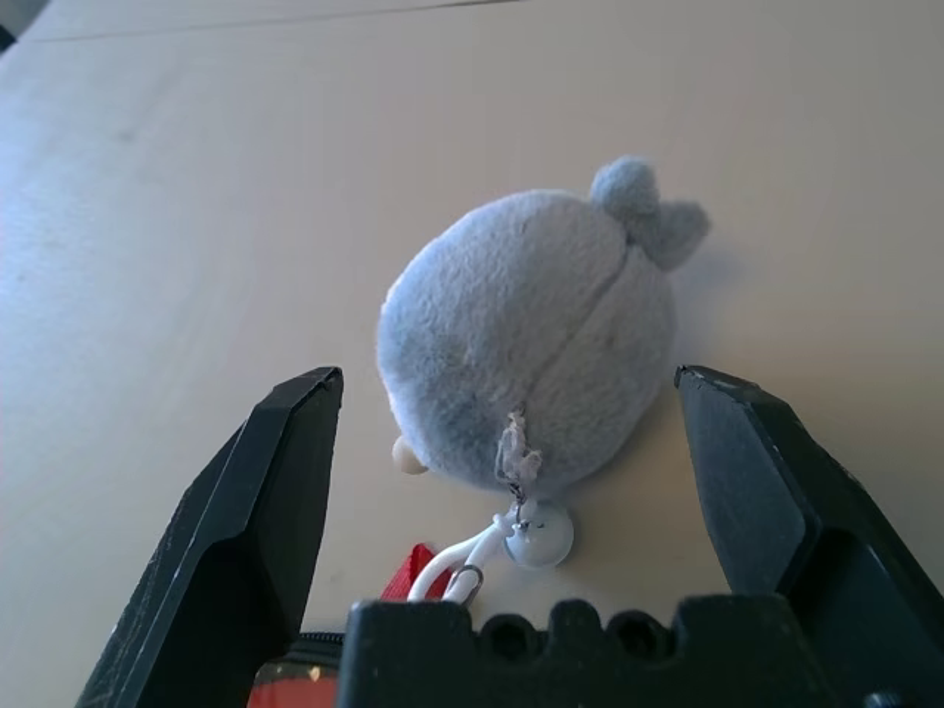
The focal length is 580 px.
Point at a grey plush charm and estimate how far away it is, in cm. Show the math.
Location: (525, 331)
Opposite edges: (483, 486), (566, 194)
Apparent span = √((566 - 483)² + (486 - 194)²) = 304 px
Physical span ≈ 8.1 cm
Distance from the camera = focal length × physical span / apparent span = 580 × 8.1 / 304 = 15.5 cm
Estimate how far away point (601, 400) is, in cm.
15.1
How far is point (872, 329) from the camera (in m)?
0.171
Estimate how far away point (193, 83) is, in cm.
41.5
